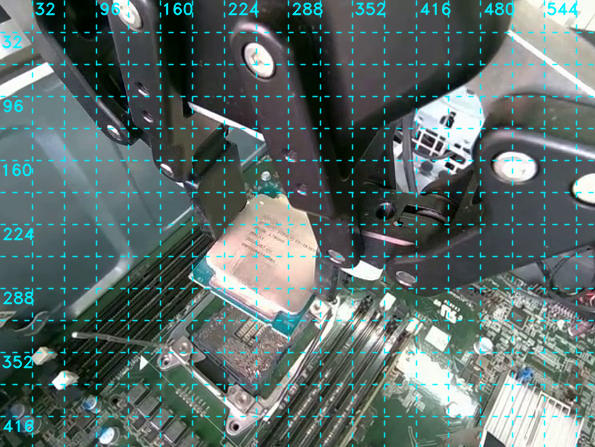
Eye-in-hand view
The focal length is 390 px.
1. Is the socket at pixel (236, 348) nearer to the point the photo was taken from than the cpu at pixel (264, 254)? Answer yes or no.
No.
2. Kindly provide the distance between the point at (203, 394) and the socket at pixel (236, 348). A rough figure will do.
~3 cm.
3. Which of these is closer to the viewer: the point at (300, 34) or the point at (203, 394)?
The point at (300, 34).
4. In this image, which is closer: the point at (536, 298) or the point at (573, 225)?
The point at (573, 225).
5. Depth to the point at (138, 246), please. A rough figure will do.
~26 cm.
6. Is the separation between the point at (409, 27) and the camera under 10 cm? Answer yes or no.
Yes.
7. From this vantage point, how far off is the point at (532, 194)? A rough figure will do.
~6 cm.
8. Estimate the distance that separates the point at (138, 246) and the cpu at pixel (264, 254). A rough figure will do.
~15 cm.
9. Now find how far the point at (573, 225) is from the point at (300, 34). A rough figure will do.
~5 cm.
